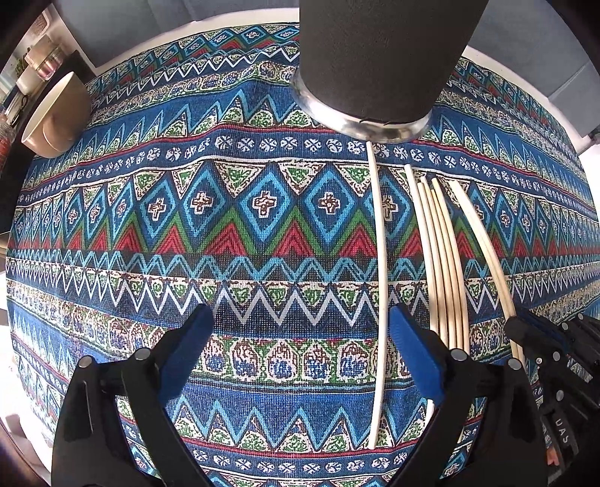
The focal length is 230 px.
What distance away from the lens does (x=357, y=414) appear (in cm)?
9.1

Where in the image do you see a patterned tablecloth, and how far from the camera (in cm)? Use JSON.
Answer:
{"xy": [262, 232], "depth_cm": 11.3}

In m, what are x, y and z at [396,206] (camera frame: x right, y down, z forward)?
(0.053, -0.021, 0.117)

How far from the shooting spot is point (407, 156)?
0.12m

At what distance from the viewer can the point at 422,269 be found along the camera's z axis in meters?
0.11

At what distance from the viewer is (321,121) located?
0.13 meters

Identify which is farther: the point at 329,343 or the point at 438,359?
the point at 329,343

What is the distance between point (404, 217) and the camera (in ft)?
0.38

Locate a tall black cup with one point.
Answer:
(375,75)

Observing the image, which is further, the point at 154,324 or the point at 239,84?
the point at 239,84

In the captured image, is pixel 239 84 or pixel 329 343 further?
pixel 239 84

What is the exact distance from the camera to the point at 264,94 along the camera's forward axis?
0.445 ft

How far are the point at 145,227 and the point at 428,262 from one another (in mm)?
159

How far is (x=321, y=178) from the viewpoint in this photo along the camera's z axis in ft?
0.39

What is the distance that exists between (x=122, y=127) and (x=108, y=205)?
0.07 metres

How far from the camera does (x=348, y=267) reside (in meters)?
0.11

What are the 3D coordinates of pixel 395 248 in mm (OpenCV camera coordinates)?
(50, 2, 112)

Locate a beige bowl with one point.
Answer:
[56,116]

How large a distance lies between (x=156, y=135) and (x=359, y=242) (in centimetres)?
15.1

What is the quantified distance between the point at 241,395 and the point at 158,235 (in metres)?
0.10
